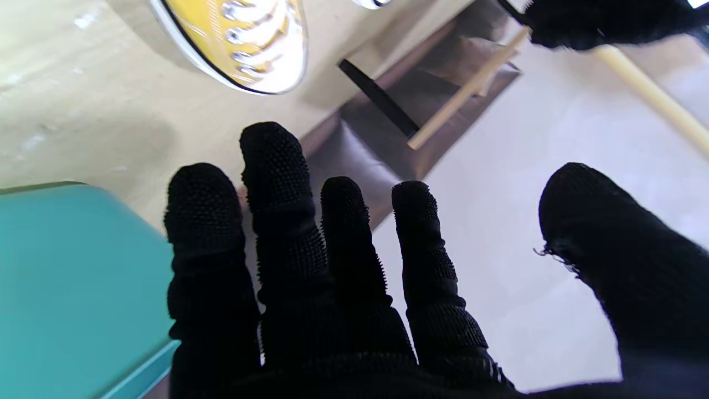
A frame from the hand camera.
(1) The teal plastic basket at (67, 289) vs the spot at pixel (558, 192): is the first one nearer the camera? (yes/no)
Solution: no
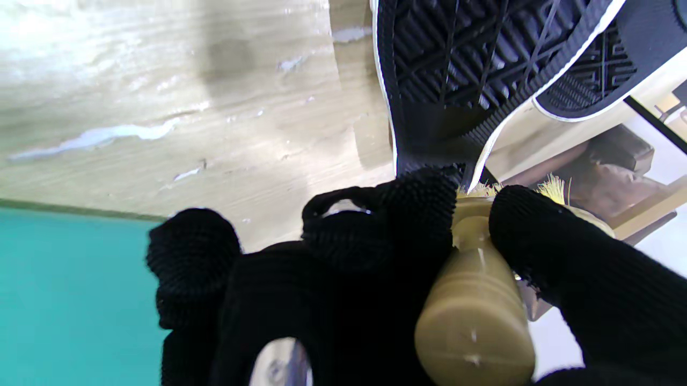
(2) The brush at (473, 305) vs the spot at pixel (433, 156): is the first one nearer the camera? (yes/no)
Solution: yes
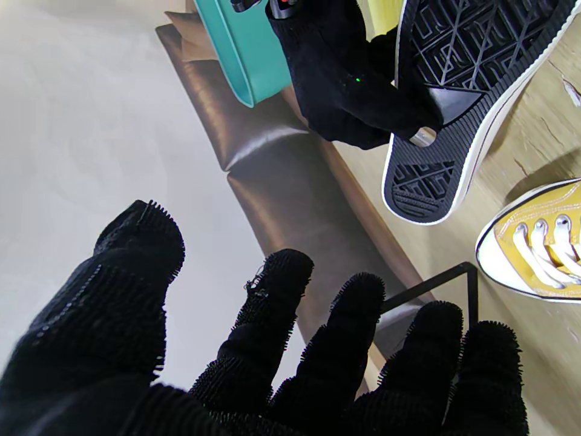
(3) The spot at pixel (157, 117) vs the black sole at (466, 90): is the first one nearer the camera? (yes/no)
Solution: no
